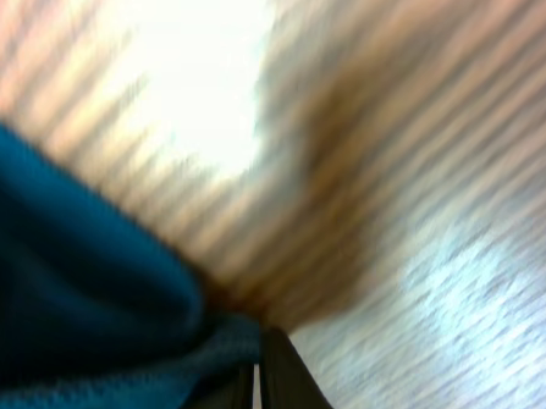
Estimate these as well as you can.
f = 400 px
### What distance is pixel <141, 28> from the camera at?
8.1 cm.

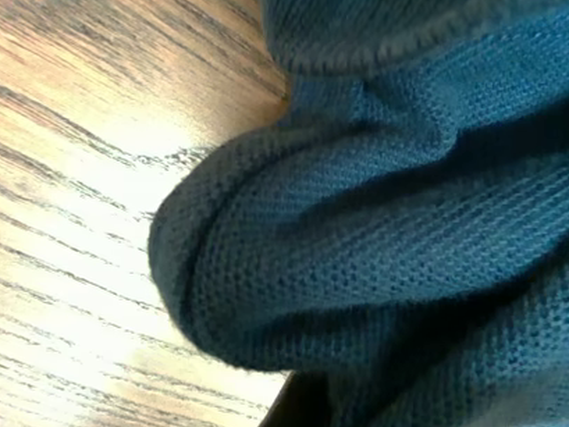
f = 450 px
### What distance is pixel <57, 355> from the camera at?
10.8 cm.

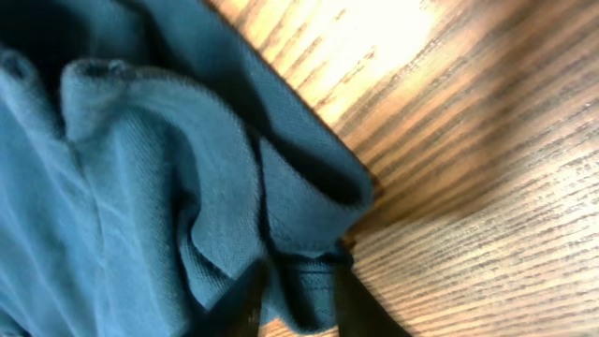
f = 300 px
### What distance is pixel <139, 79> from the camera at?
8.0 cm.

